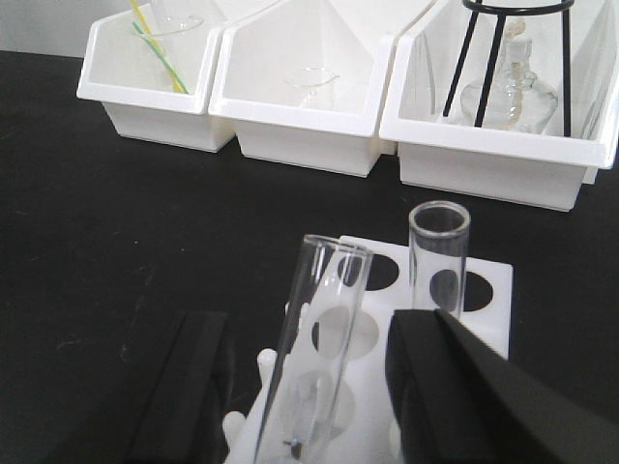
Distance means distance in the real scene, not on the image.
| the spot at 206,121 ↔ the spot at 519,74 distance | 10.8 inches |
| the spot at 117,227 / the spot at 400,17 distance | 14.3 inches |
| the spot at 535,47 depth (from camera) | 15.6 inches |
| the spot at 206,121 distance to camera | 17.9 inches |
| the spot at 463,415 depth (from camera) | 3.1 inches |
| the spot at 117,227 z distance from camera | 15.8 inches |
